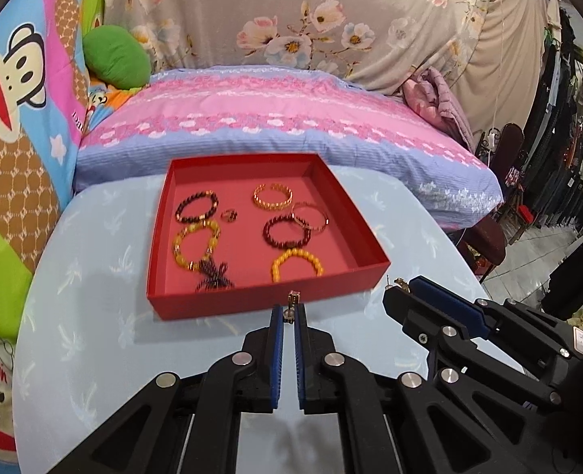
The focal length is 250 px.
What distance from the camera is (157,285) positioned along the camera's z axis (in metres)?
0.213

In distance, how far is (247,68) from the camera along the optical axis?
3.046 feet

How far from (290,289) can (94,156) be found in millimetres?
461

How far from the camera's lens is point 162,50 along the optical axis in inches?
29.87

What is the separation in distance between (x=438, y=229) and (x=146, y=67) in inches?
42.12

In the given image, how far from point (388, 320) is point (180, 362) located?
22.1 cm

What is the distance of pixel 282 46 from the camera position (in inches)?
35.42

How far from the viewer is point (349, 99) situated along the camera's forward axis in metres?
0.864

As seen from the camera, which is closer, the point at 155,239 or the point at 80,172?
the point at 155,239

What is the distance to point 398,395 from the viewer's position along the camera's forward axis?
0.060 m

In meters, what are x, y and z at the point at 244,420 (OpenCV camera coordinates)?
(-0.039, 0.155, 0.165)

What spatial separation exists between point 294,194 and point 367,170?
0.202 metres

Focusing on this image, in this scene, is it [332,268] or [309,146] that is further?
[309,146]

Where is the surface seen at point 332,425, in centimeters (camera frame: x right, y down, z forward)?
(3.7, 16.5, 17.0)

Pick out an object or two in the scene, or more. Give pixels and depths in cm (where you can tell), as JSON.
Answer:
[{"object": "red tray", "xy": [248, 301], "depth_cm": 22.1}, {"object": "round table", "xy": [94, 331], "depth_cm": 18.6}, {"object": "small gold hoop earring", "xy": [293, 301]}]

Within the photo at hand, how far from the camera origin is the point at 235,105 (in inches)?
22.94

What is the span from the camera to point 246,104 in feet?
1.940

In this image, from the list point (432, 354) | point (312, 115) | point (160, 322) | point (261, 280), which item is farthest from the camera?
point (312, 115)
